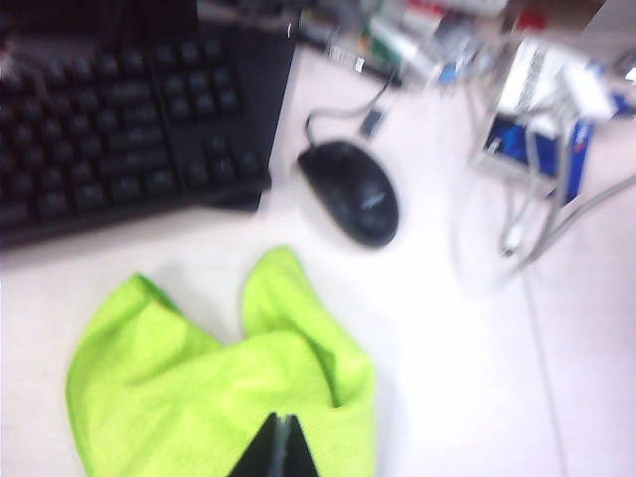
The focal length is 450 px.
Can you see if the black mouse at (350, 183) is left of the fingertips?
nope

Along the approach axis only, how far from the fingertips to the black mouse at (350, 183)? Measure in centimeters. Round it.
Approximately 28 cm.

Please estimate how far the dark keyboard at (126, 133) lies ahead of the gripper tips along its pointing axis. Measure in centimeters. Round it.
Looks like 27 cm.

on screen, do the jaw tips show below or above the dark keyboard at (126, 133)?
The jaw tips appear below the dark keyboard at (126, 133) in the picture.

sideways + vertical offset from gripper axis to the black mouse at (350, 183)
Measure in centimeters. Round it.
It's 3 cm to the right and 6 cm down in the gripper's frame.

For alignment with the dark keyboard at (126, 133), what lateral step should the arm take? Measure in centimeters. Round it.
Probably 14 cm to the left.

